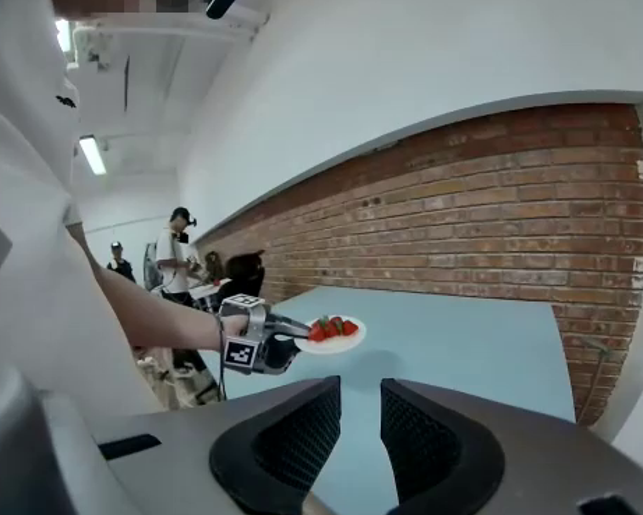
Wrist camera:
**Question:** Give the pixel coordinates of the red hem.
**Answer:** not in frame

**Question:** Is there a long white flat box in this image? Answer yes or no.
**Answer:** no

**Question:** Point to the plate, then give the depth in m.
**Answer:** 334,346, 0.406 meters

